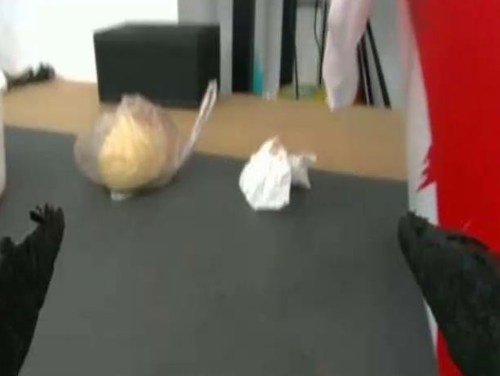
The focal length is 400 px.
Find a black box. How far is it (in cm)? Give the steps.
Pixel: (163, 62)
Edge pixels: (96, 64), (219, 66)
Size in the image = sqrt((219 - 96)^2 + (66 - 64)^2) = 123 px
True size: about 22.7 cm
Distance from the camera = focal length * true size / size in the image = 400 * 22.7 / 123 = 73.8 cm
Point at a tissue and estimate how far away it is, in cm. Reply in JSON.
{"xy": [268, 178], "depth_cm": 40.7}
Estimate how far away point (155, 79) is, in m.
0.702
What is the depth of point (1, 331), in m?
0.087
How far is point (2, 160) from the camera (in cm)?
43.6
